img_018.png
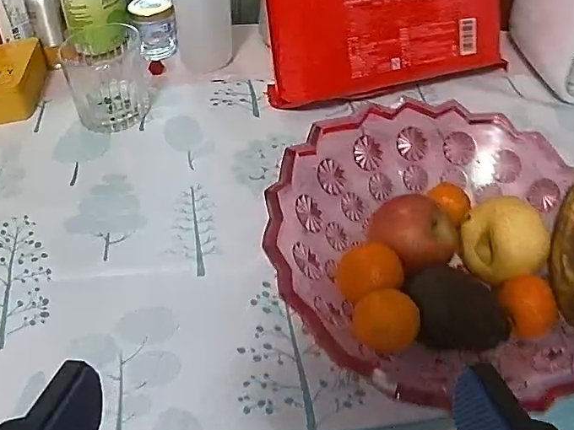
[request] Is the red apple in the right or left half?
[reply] right
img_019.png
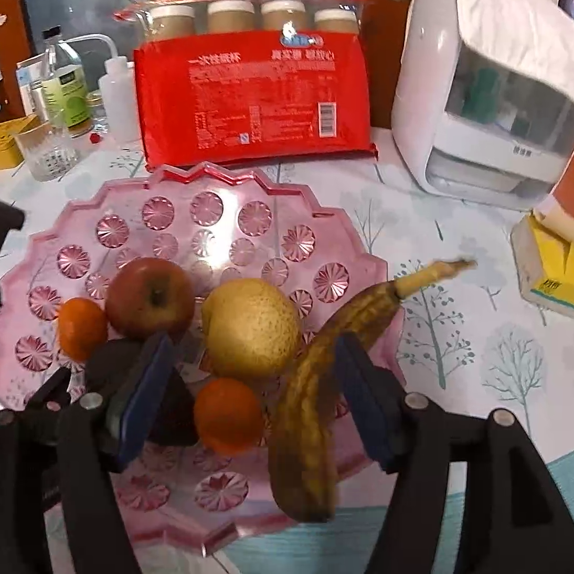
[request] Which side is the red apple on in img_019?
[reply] left
